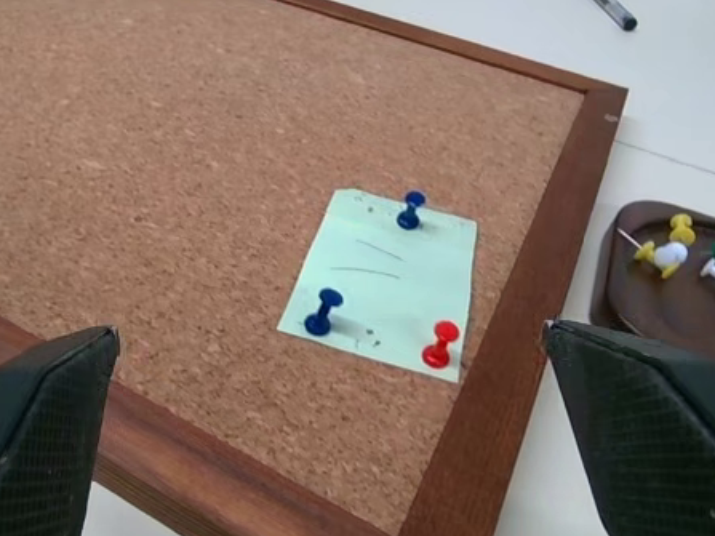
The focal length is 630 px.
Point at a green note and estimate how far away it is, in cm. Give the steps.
Position in the image: (386, 276)
Edge pixels: (305, 257), (470, 304)
Size in the image = sqrt((470 - 305)^2 + (304 - 257)^2) = 172 px
True size ≈ 5.0 cm
Distance = focal length * true size / size in the image = 630 * 5.0 / 172 = 18.3 cm
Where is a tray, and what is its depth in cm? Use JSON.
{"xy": [637, 312], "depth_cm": 19.1}
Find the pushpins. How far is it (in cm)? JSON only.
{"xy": [413, 208], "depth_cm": 20.3}
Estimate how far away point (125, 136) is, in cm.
23.3
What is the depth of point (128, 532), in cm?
14.1
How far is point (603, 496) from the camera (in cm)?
8.4
